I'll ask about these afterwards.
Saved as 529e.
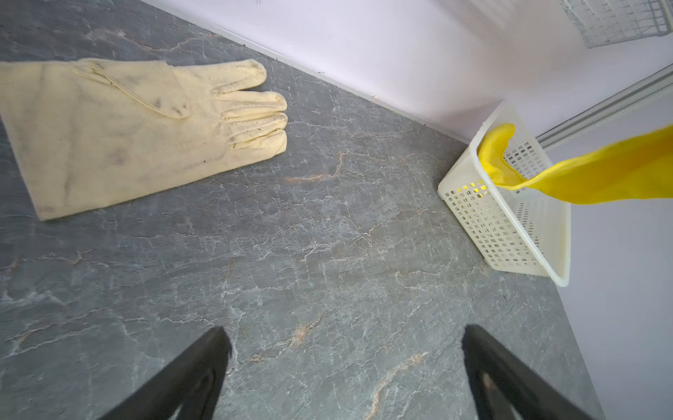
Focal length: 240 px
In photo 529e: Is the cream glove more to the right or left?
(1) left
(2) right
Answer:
1
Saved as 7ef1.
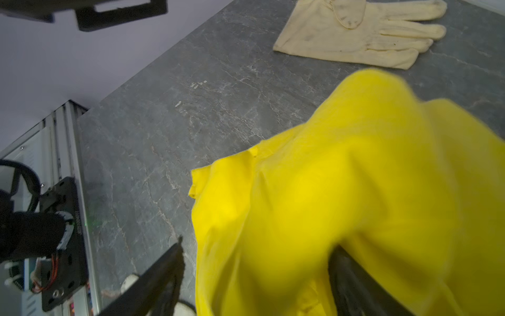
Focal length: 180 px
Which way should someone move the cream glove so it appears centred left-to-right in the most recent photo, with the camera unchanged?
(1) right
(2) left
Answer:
2
